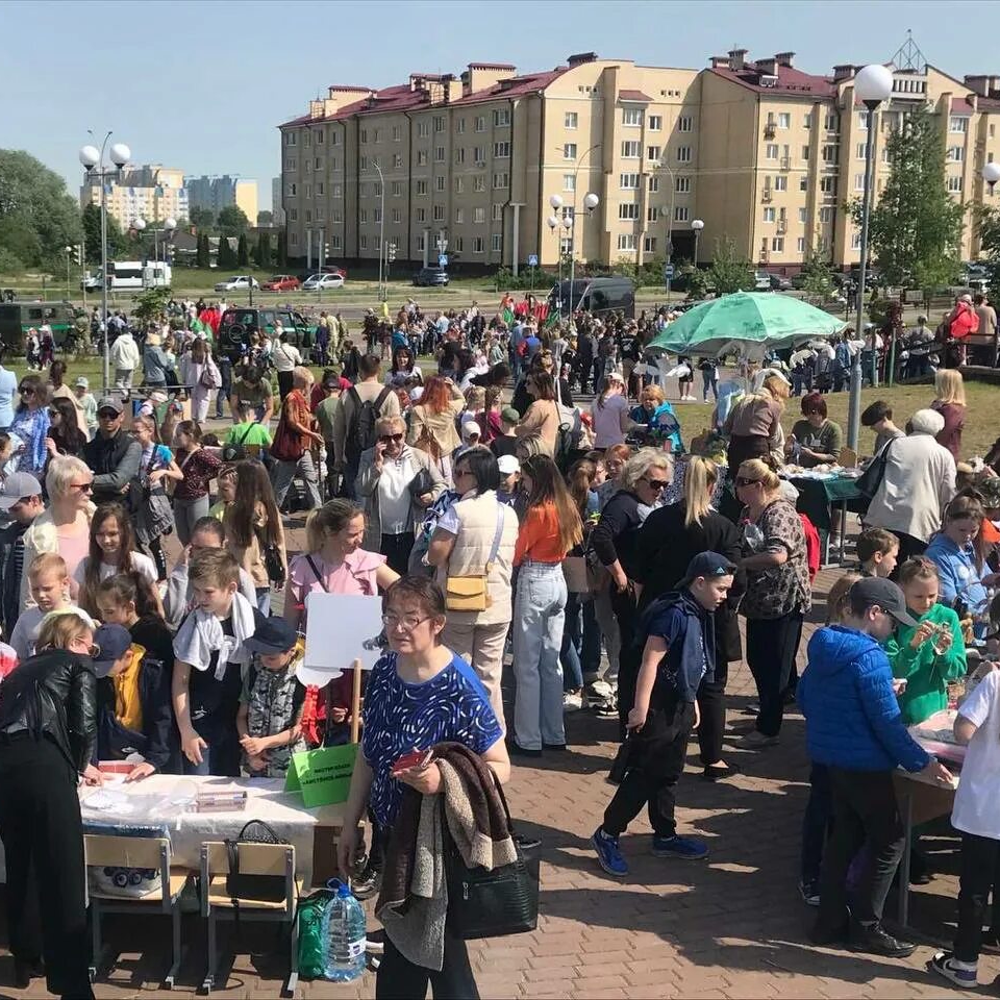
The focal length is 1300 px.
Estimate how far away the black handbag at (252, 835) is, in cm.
510.5
